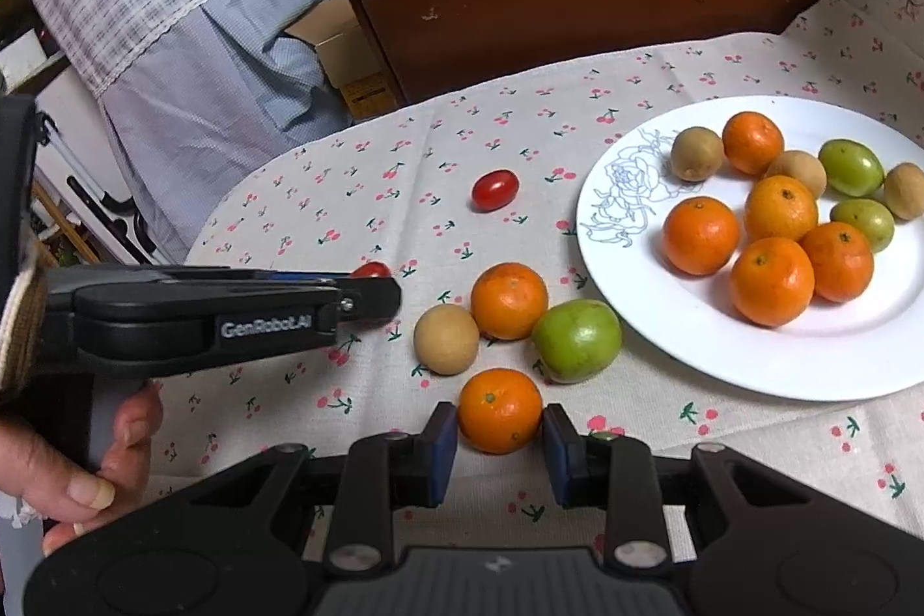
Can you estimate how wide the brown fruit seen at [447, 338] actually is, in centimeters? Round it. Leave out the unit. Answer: 3
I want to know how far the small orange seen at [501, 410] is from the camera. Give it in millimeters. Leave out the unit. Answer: 139
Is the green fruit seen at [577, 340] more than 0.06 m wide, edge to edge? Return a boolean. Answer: False
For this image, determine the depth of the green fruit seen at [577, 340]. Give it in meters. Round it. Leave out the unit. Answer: 0.17
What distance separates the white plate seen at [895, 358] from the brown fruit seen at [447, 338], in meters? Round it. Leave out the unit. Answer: 0.17
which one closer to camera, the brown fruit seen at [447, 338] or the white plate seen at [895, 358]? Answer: white plate
